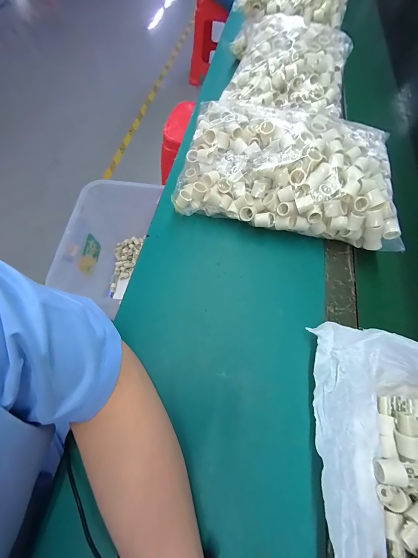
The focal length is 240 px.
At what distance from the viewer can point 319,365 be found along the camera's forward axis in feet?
0.988

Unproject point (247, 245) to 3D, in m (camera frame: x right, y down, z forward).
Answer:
(0.065, -0.058, 0.411)

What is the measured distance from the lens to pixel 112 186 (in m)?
0.912

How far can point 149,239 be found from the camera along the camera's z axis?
1.367ft

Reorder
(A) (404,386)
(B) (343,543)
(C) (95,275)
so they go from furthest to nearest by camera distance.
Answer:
(C) (95,275)
(A) (404,386)
(B) (343,543)

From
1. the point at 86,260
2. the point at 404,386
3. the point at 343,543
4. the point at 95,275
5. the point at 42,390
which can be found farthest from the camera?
the point at 95,275

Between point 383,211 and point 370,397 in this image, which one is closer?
point 370,397

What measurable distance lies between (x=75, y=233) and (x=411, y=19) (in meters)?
1.775

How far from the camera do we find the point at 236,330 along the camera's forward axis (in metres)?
0.360

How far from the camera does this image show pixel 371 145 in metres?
0.394

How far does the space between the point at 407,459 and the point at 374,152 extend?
0.418 metres

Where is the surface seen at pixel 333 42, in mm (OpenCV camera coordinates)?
(267, -505, 519)

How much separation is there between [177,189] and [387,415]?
1.418 feet

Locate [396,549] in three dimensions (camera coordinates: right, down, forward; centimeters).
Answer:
(18.7, 27.0, 24.2)

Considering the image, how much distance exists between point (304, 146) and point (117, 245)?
3.141 feet

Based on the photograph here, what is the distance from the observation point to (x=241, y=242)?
0.413 m

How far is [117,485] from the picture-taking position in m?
0.223

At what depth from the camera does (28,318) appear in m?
0.173

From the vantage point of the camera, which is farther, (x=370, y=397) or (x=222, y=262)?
(x=222, y=262)

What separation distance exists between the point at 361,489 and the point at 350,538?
0.043m

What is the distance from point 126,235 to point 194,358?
903mm

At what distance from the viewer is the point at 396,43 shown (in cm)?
122.0

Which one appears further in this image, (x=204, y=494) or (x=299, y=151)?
(x=299, y=151)
